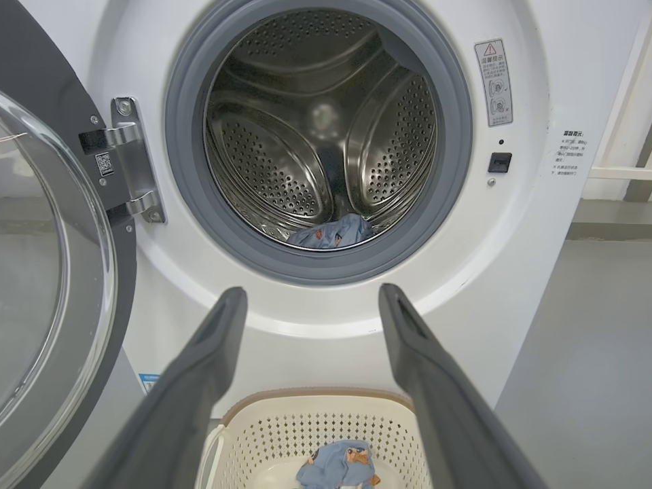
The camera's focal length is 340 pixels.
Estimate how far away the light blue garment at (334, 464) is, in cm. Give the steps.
Real size ≈ 9.9 cm
Edge pixels: (305, 464), (373, 464)
Size in the image = 373 - 305 = 68 px
Distance = focal length * real size / size in the image = 340 * 9.9 / 68 = 49.5 cm
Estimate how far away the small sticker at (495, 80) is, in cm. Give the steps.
Real size ≈ 7.9 cm
Edge pixels: (488, 41), (503, 123)
Size in the image = sqrt((503 - 488)^2 + (123 - 41)^2) = 83 px
Distance = focal length * real size / size in the image = 340 * 7.9 / 83 = 32.4 cm
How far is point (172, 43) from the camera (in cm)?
30.2
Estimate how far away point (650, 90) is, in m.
1.108
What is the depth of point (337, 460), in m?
0.476
